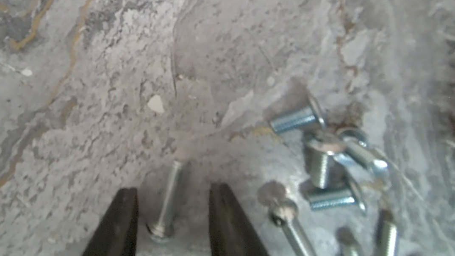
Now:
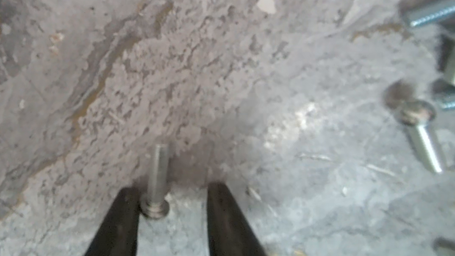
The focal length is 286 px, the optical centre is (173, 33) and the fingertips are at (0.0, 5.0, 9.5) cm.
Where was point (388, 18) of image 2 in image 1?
[259, 121]
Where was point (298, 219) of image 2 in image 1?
out of view
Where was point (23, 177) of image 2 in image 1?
out of view
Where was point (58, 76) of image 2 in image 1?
out of view
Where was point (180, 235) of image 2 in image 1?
out of view
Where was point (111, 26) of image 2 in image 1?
[23, 117]
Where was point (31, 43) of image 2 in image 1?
out of view
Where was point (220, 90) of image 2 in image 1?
[117, 179]
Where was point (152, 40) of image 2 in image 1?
[58, 130]
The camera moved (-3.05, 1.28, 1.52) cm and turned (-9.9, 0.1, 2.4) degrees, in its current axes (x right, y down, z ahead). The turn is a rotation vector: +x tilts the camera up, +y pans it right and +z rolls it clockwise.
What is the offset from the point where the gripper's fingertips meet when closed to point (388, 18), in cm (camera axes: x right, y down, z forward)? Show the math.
Match in image 1: (259, 121)
Lens distortion: small
Without the rotation = (259, 121) rotated by (9.9, -0.1, -2.4) degrees = (258, 66)
Shift in x = 258 - 388 = -130 px
Pixels from centre = 258 - 173 = 85 px
Depth = (focal length * move right - pixels from centre * move ahead) / shift = (286 * (-3.05) - 85 * 1.52) / (-130) = (-872.3 - 129.2) / (-130) = -1001.5 / (-130) = 7.7 cm
Right of the camera = (x - centre x) * depth / focal length = (388 - 173) * 7.7 / 286 = 5.8 cm
Down from the camera = (y - centre y) * depth / focal length = (18 - 33) * 7.7 / 286 = -0.4 cm
From the fingertips = (right, down, depth) - fingertips = (5.8, -0.4, 7.7) - (0.0, 5.0, 9.5) = (5.8, -5.4, -1.8) cm
Would the fingertips close on that exact spot? no
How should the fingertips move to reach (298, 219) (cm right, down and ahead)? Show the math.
Match in image 1: out of view, so can't triangulate
Depth by eye ~ 9.0 cm
Right of the camera ~ 4.0 cm
Down from the camera ~ 5.5 cm
From the fingertips = (right, down, depth) - fingertips = (4.0, 5.5, 9.0) - (0.0, 5.0, 9.5) = (4.0, 0.5, -0.5) cm
Would the fingertips close on that exact spot? maybe
